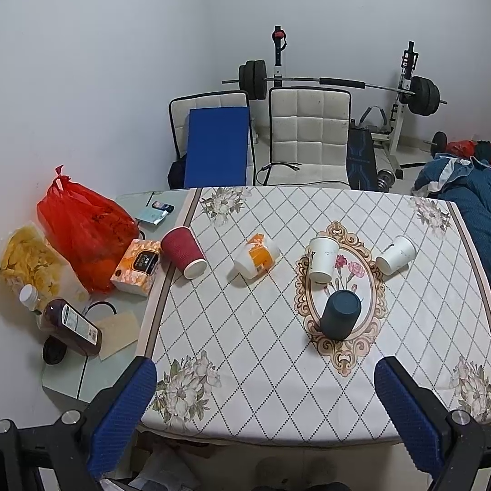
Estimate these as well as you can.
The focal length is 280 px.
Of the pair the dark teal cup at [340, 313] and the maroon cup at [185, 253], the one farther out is the maroon cup.
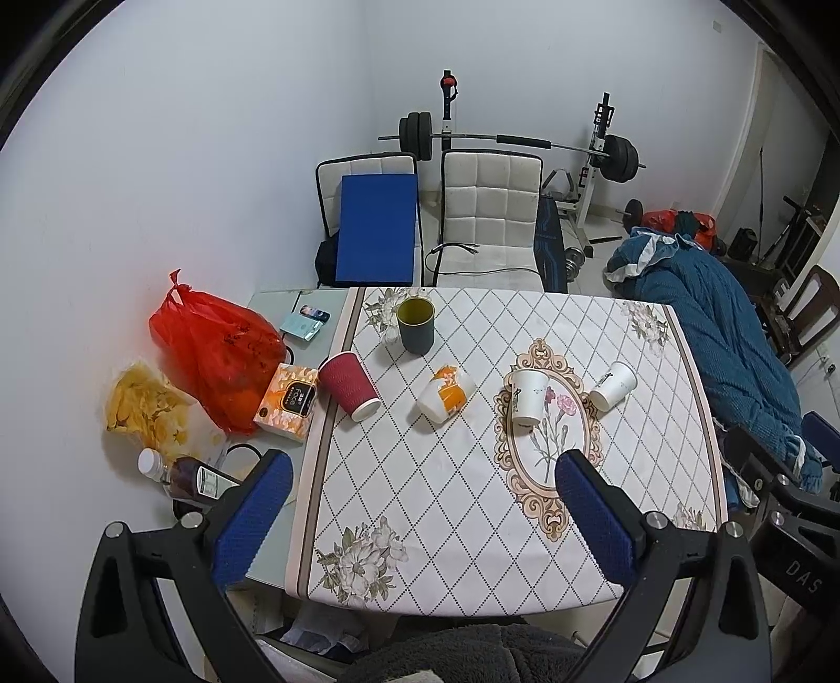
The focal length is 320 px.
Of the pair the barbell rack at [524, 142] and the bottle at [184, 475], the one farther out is the barbell rack.
